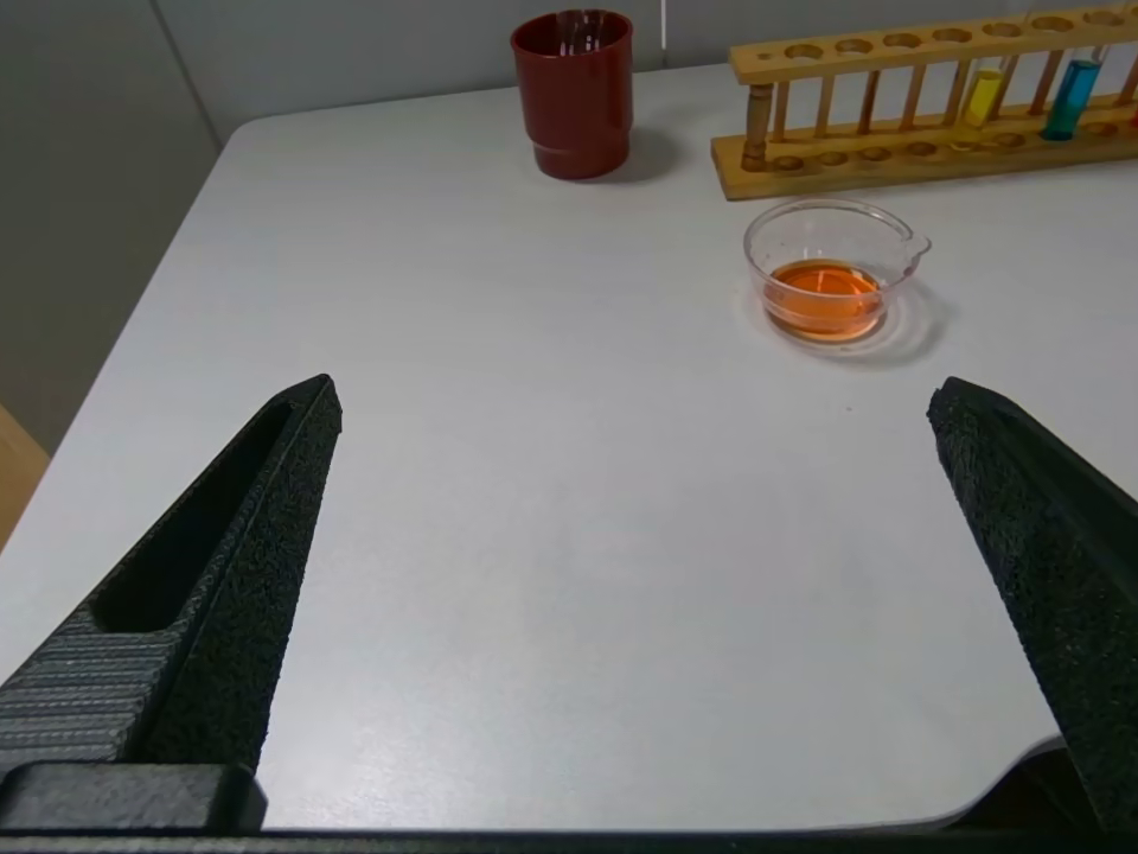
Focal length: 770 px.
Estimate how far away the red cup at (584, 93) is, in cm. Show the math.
Physical size ≈ 7.4 cm
Endpoints: (520, 95), (630, 93)
Size in the image = √((630 - 520)² + (95 - 93)²) = 110 px
Depth = focal length × physical size / size in the image = 770 × 7.4 / 110 = 51.8 cm
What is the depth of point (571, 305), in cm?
44.4
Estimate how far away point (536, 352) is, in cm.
42.0
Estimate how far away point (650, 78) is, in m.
0.630
